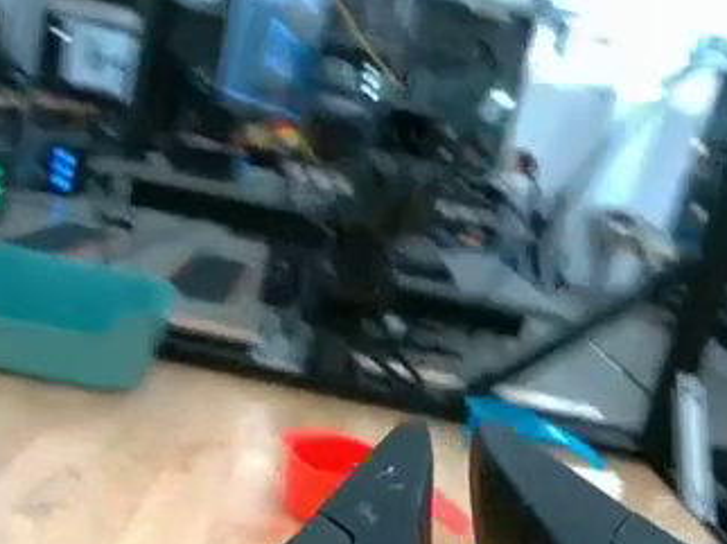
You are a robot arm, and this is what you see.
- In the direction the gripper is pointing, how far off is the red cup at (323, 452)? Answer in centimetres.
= 38.2
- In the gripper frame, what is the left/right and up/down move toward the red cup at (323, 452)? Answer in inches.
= 2.0 to the left; 8.3 down
